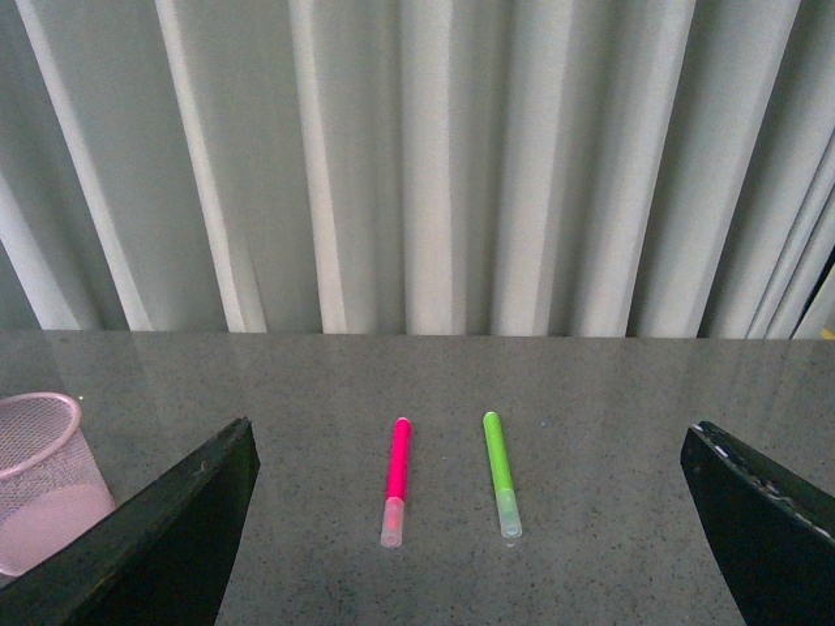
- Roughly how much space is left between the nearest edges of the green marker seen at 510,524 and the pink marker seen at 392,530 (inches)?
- About 2.7 inches.
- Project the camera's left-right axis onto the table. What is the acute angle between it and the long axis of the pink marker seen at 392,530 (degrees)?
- About 88°.
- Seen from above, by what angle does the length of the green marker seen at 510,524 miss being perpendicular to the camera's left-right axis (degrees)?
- About 0°.
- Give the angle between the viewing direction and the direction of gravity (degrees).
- About 62°.
